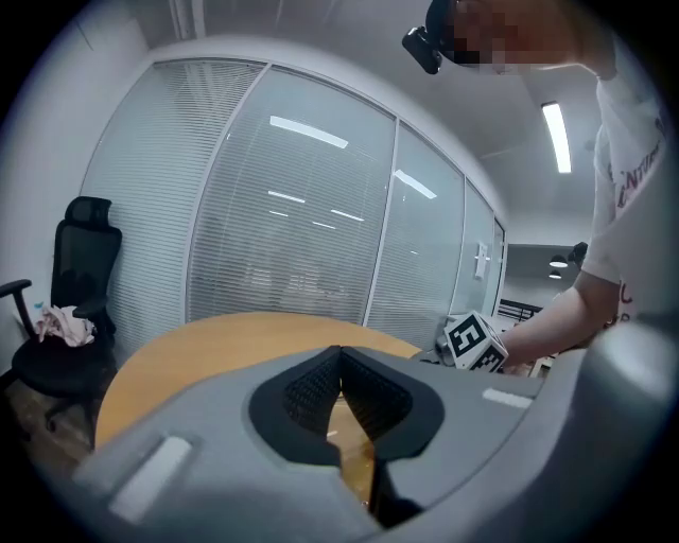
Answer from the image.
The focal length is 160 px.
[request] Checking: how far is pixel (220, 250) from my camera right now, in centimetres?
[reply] 70.7 centimetres.
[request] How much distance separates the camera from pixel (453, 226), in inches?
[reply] 54.4 inches.
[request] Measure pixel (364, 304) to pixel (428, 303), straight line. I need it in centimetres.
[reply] 68.6 centimetres.
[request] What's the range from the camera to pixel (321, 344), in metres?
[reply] 0.566 metres.
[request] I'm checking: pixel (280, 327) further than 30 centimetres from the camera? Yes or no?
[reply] Yes.
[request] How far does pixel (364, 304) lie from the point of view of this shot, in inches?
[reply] 41.2 inches.
